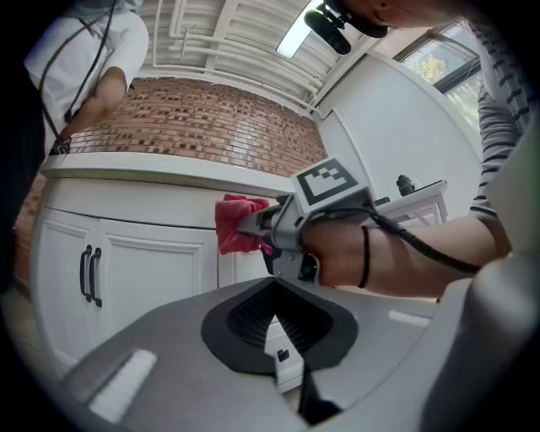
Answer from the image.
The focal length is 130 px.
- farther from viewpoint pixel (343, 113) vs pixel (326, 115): pixel (326, 115)
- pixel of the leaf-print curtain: not in the image
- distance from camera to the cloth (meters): 0.21
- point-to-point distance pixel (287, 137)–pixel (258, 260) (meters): 1.34
